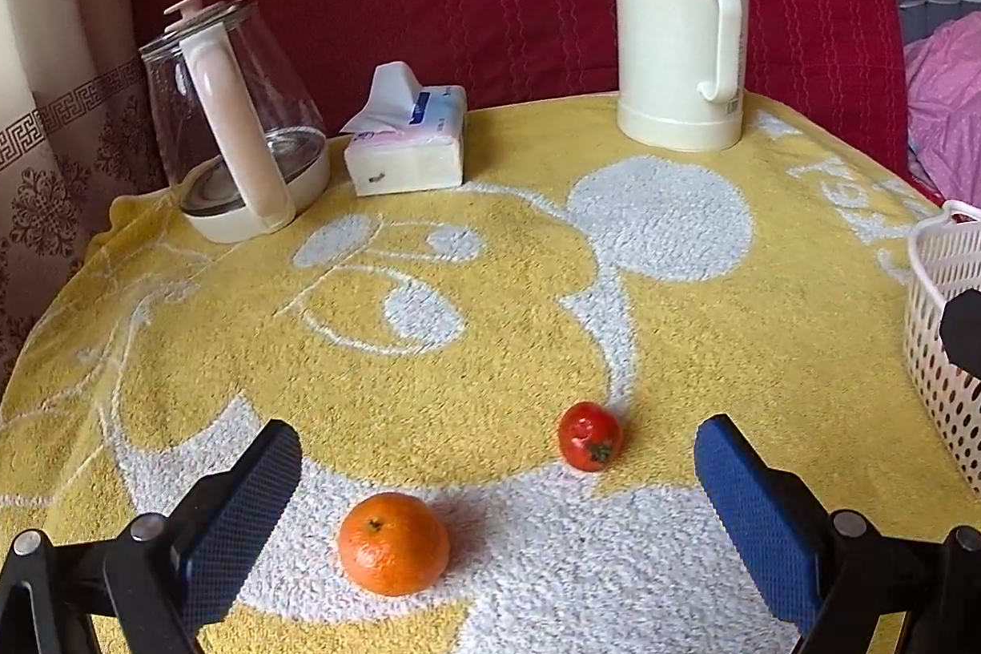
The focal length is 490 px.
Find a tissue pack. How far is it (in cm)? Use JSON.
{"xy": [406, 144], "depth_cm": 36.9}
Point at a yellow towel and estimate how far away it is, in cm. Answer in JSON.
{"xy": [593, 640], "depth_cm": 13.6}
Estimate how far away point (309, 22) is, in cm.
77.8
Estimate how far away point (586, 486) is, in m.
0.187
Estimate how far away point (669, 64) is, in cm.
36.8
